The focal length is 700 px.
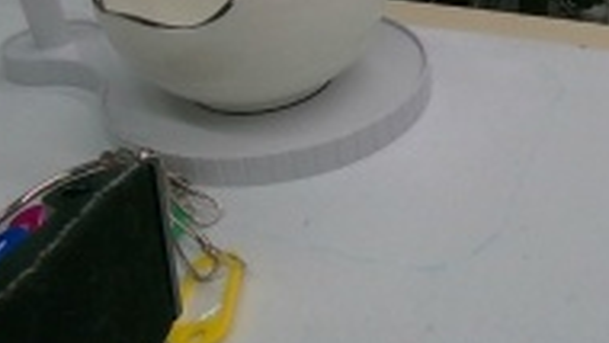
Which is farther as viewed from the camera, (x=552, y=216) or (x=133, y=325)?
(x=552, y=216)

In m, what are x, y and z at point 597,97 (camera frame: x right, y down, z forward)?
(0.149, -0.037, 0.334)

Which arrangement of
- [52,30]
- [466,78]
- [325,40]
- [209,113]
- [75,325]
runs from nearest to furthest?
1. [75,325]
2. [325,40]
3. [209,113]
4. [466,78]
5. [52,30]

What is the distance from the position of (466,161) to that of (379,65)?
82 millimetres

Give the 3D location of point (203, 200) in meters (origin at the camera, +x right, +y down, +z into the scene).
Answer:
(-0.041, 0.012, 0.309)

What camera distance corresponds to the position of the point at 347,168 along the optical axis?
1.030 feet

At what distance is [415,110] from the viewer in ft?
1.112

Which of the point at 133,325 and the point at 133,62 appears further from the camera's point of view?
the point at 133,62

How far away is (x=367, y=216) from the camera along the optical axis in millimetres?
285

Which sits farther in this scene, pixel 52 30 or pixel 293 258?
pixel 52 30

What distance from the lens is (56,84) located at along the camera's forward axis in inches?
16.54

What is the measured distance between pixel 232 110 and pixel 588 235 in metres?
0.168

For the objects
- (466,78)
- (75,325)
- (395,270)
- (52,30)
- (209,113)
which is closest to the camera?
(75,325)

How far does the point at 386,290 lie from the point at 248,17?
12.0cm

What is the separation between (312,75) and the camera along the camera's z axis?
31.4 cm

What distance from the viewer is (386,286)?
25.1cm

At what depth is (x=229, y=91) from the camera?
1.020 ft

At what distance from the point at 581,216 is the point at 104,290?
0.754ft

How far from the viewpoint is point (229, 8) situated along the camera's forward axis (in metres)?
0.279

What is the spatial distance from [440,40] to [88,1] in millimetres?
264

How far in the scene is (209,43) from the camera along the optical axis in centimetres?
28.8

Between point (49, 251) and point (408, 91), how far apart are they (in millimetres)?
285

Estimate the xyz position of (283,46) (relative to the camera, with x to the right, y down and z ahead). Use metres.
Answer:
(-0.007, -0.052, 0.295)
